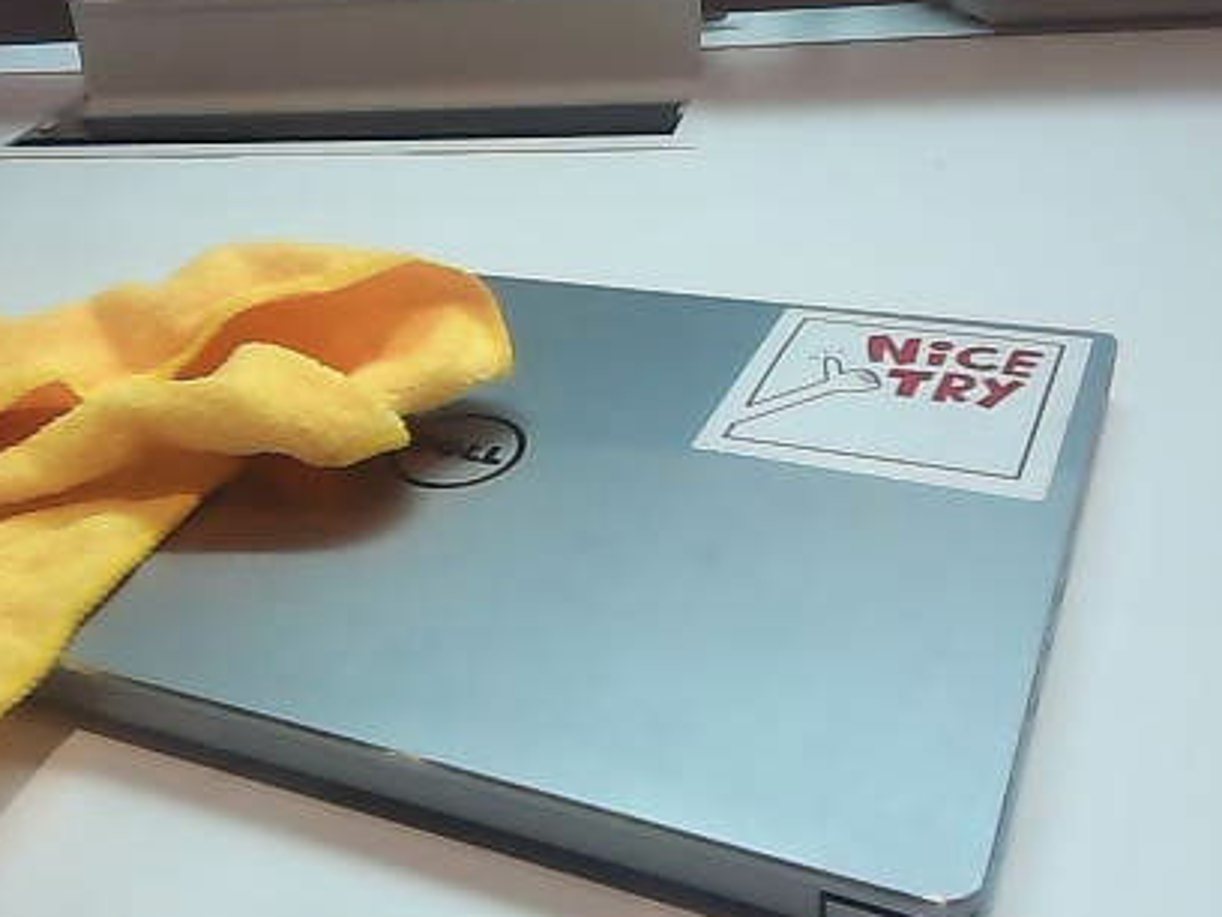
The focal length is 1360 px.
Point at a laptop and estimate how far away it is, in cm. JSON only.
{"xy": [684, 618], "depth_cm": 31.5}
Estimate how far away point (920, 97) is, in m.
0.657
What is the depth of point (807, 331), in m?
0.429
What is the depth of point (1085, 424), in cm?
36.8
